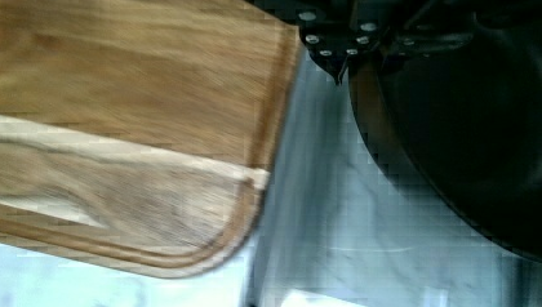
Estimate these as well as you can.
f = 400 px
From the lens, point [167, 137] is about 29.5 centimetres away.
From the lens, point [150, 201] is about 28.4 centimetres away.
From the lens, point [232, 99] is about 29.9 centimetres away.
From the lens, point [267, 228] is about 28.1 centimetres away.
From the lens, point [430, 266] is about 27.8 centimetres away.
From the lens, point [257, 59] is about 30.8 centimetres away.
